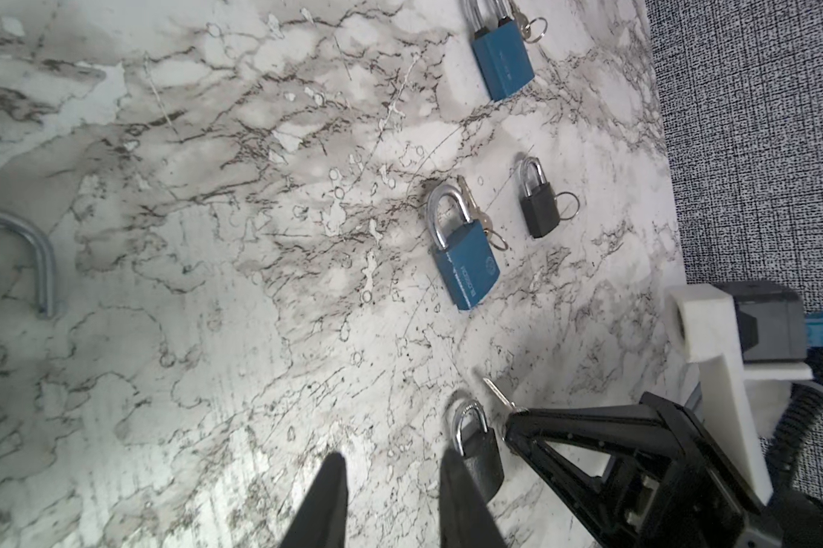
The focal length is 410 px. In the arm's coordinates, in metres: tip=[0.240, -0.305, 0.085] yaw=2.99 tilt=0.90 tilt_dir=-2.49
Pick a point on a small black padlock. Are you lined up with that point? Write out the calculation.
Small black padlock: at (539, 209)
Spot straight below the gripper: (249, 410)
Offset right in the picture ≈ 0.198 m
Offset up in the picture ≈ 0.096 m
Picture right, in the arm's axes = (cos(yaw), sin(yaw)) = (cos(2.99), sin(2.99)) = (-0.989, 0.151)
Picture up, in the arm's axes = (-sin(yaw), cos(yaw)) = (-0.151, -0.989)
Move = offset right * picture right + offset up * picture up = 0.198 * (-0.989, 0.151) + 0.096 * (-0.151, -0.989) = (-0.210, -0.065) m
Target = tip + move = (0.240, -0.305) + (-0.210, -0.065) = (0.030, -0.370) m
Length of the move = sqrt((-0.210)^2 + (-0.065)^2) = 0.220 m
Lined up (within 0.02 m)? 0.220 >= 0.02, so no
